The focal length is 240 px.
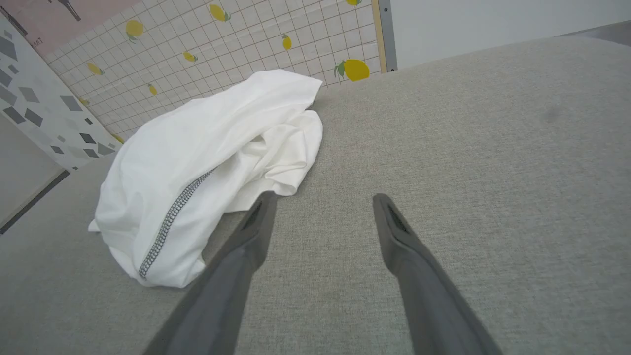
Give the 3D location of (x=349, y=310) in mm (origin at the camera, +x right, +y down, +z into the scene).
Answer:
(19, 78, 140)

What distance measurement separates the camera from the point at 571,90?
21.9 cm

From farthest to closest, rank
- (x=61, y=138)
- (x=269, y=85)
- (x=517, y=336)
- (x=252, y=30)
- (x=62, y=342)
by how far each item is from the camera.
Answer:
1. (x=61, y=138)
2. (x=252, y=30)
3. (x=269, y=85)
4. (x=62, y=342)
5. (x=517, y=336)

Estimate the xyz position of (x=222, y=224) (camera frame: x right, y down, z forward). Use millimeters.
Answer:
(-87, 45, 226)

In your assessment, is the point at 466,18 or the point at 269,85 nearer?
the point at 269,85

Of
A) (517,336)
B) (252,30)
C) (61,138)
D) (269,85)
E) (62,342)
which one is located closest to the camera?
(517,336)

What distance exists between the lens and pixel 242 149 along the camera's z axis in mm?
240

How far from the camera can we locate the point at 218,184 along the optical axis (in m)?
0.22

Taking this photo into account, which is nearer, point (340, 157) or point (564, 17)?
point (340, 157)

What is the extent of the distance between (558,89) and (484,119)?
8.7 cm

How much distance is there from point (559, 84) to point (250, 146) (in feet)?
1.03

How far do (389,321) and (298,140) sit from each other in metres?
0.18

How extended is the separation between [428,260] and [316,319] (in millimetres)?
97

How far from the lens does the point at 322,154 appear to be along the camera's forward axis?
0.822ft

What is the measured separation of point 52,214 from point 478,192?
1.915 feet

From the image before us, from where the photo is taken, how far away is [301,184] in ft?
0.74

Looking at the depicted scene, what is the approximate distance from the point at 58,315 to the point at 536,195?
1.316ft

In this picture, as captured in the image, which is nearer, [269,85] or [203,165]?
[203,165]

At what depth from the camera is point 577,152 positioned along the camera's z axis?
0.539 ft

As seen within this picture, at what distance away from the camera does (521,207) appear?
0.15m

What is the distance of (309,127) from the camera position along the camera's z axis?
10.68 inches

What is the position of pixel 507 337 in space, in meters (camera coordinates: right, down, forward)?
(0.089, 0.075, 0.109)

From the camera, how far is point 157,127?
0.26 m
